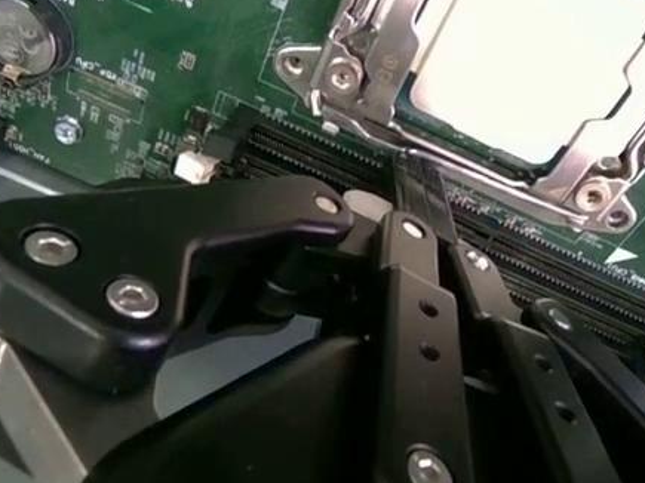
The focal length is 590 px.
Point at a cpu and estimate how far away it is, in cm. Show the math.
Pixel: (536, 36)
Edge pixels: (450, 12), (622, 95)
Size in pixels = √((622 - 450)² + (95 - 12)²) = 191 px
Physical size ≈ 4.3 cm
Depth = focal length · physical size / size in pixels = 590 · 4.3 / 191 = 13.3 cm
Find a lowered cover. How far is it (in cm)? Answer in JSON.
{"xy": [365, 20], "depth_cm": 13.1}
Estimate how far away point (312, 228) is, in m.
0.105
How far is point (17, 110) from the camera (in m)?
0.164
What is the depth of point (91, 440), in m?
0.064
